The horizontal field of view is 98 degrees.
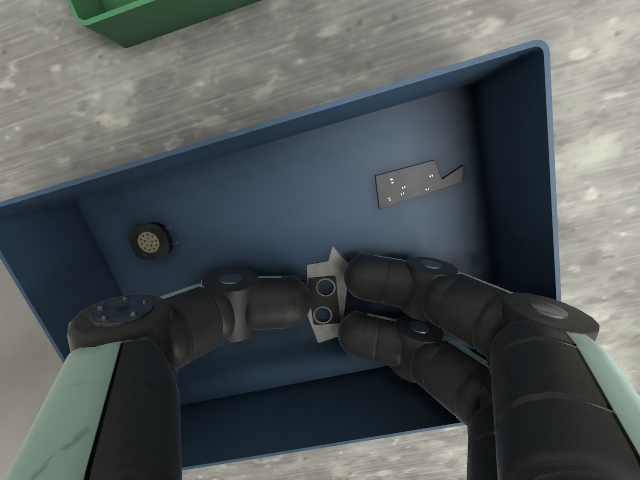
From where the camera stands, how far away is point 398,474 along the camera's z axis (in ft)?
0.574

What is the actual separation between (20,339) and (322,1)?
1.158m

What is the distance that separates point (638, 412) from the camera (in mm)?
49

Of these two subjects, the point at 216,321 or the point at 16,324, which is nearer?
the point at 216,321

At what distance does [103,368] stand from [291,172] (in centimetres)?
9.4

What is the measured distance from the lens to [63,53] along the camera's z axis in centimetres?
11.8

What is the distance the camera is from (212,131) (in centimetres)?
12.4

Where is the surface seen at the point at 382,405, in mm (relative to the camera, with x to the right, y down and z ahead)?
(29, 77, 129)

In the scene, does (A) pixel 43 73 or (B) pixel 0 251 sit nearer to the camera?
(B) pixel 0 251

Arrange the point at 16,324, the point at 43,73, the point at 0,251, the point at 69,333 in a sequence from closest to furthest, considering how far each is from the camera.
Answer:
the point at 69,333
the point at 0,251
the point at 43,73
the point at 16,324

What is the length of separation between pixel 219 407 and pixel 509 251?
0.548 feet

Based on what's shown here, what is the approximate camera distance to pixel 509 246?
0.383ft

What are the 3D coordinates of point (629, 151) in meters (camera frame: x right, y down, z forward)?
(0.132, -0.038, 0.119)

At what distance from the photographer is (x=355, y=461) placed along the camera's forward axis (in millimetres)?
173

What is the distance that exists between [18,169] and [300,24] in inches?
5.80

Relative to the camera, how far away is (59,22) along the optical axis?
11.5cm

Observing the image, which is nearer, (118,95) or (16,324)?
(118,95)

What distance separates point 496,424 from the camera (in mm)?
58

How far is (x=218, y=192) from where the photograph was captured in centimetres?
13.0

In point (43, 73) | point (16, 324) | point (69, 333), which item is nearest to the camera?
point (69, 333)

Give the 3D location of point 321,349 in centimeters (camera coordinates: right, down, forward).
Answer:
(0.1, 5.9, 15.0)

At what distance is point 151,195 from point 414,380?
14.6 cm

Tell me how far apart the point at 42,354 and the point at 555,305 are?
48.07 inches
